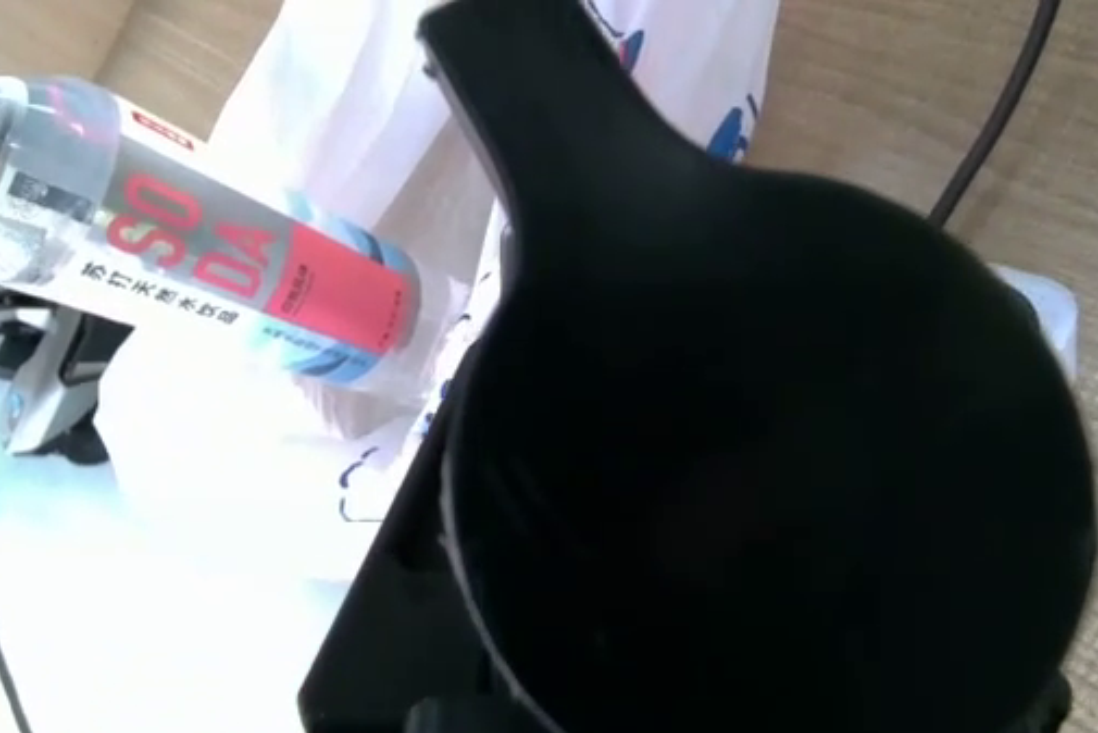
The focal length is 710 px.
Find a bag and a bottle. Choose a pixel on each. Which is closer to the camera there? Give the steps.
Bag: at (242, 468), depth ≈ 20.9 cm
Bottle: at (77, 194), depth ≈ 17.0 cm
Comparison: 17.0 < 20.9
Closer: bottle
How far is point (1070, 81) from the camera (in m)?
0.207
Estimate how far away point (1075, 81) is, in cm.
20.7
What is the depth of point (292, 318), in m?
0.220
